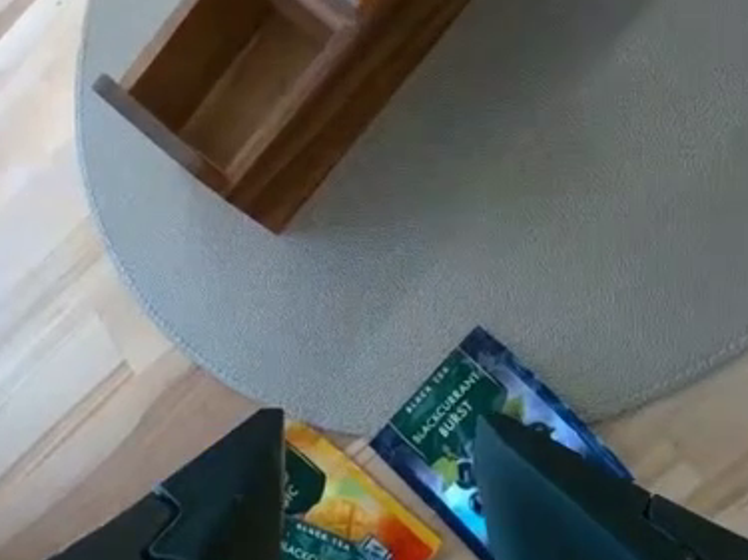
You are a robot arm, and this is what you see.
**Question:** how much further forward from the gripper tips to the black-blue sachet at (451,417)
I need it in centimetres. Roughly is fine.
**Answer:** 13 cm

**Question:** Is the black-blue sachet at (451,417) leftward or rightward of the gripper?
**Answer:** right

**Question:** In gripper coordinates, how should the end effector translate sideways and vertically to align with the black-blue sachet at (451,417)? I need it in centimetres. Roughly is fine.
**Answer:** right: 4 cm, then down: 6 cm

